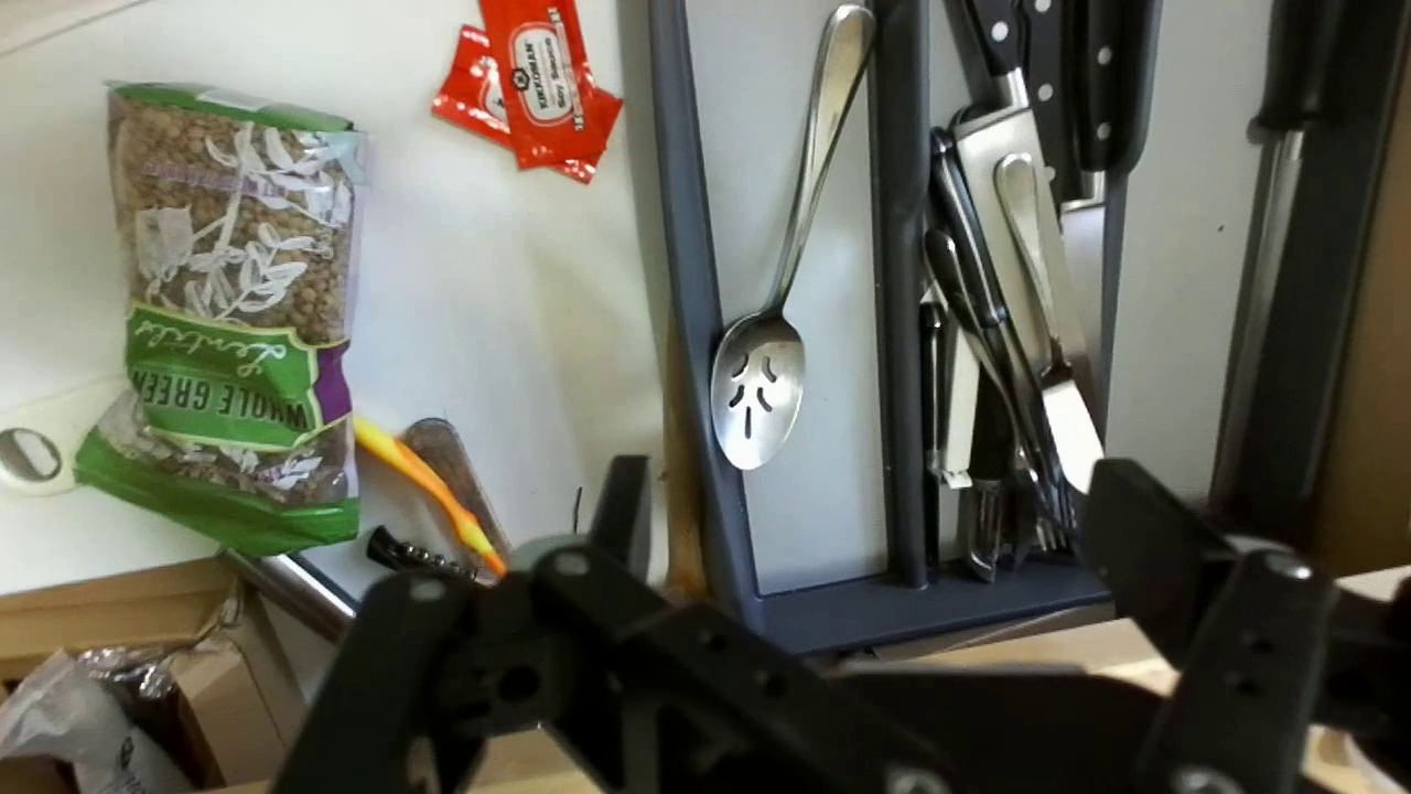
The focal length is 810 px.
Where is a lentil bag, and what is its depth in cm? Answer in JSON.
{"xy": [238, 321], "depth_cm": 34.4}
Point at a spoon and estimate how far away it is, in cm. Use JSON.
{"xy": [758, 387], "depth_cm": 41.8}
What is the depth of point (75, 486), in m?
0.422
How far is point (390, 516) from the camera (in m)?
0.450
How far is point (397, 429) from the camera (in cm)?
43.3
